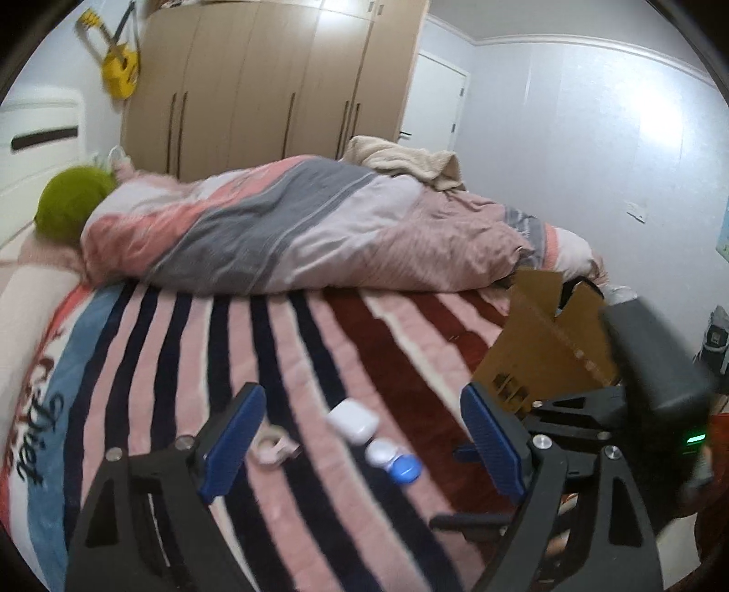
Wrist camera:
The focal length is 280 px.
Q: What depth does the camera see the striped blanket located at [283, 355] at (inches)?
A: 13.9
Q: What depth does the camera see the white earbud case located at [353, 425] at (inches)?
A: 10.7
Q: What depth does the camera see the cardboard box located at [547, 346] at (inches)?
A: 8.9
